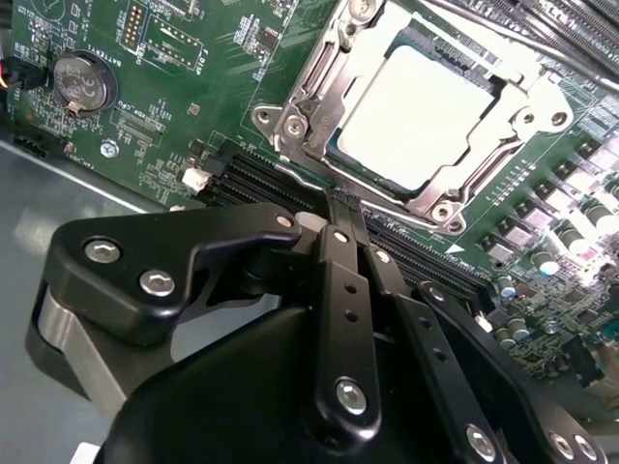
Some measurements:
pixel [604, 152] depth from viewpoint - 13.7 cm
pixel [138, 375] or pixel [267, 89] farther away - Pixel [267, 89]
pixel [449, 197] vs pixel [290, 445] nearer - Pixel [290, 445]
distance from pixel [604, 152] to pixel [267, 89] - 12.5 cm
